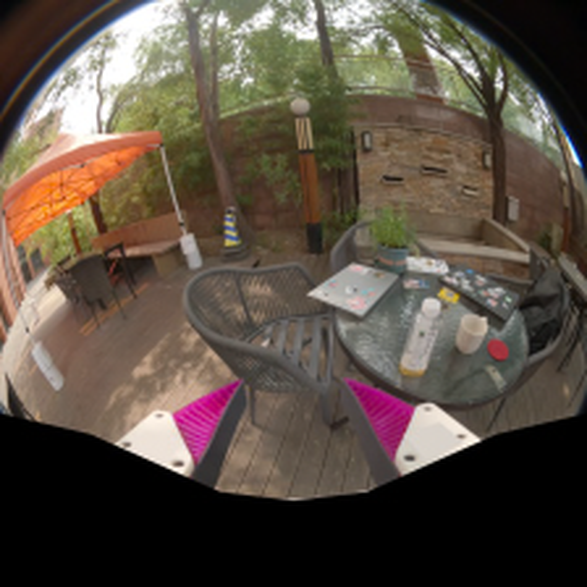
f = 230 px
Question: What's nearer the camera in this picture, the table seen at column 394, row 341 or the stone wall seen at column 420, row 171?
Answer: The table.

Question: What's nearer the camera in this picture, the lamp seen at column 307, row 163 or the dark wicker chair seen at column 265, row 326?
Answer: The dark wicker chair.

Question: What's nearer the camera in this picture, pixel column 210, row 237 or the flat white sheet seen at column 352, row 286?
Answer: The flat white sheet seen at column 352, row 286.

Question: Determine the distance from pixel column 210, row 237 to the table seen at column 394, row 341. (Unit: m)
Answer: 3.852 m.

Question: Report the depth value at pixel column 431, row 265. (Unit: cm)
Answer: 94.2 cm.

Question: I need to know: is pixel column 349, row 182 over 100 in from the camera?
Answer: Yep.

